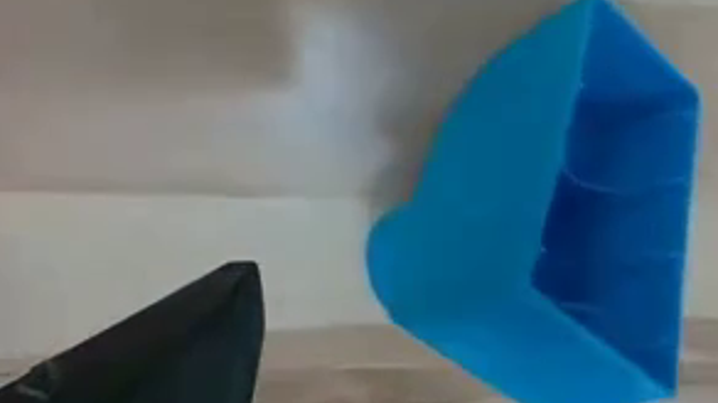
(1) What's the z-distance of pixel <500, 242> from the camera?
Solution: approx. 121 millimetres
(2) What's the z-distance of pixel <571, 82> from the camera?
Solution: approx. 127 millimetres
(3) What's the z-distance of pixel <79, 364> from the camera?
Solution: approx. 78 millimetres
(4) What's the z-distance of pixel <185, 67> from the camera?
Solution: approx. 155 millimetres
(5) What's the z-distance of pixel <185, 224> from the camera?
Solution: approx. 170 millimetres
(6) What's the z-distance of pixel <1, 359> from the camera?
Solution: approx. 185 millimetres
